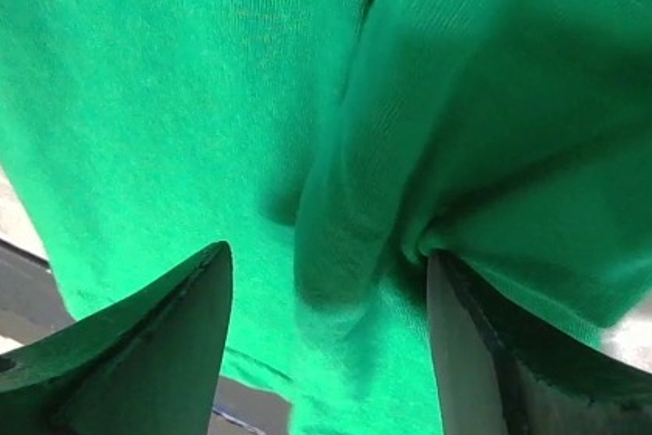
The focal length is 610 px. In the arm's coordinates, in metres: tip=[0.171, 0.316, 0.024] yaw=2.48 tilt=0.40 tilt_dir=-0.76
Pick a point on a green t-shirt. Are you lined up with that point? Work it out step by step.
Green t-shirt: pixel (339, 44)
Spot straight below the gripper: (327, 257)
Gap right in the image ≈ -0.001 m
Gap up in the image ≈ 0.055 m
Image right, in the arm's axes = (cos(yaw), sin(yaw)) = (cos(2.48), sin(2.48)) = (-0.789, 0.614)
Image up, in the arm's axes = (-sin(yaw), cos(yaw)) = (-0.614, -0.789)
Move = gap right × image right + gap up × image up = -0.001 × (-0.789, 0.614) + 0.055 × (-0.614, -0.789) = (-0.033, -0.044) m
New position = tip + move = (0.171, 0.316) + (-0.033, -0.044) = (0.138, 0.272) m
Length of the move = √((-0.033)² + (-0.044)²) = 0.055 m
Lined up (within 0.02 m)? 0.055 ≥ 0.02, so no
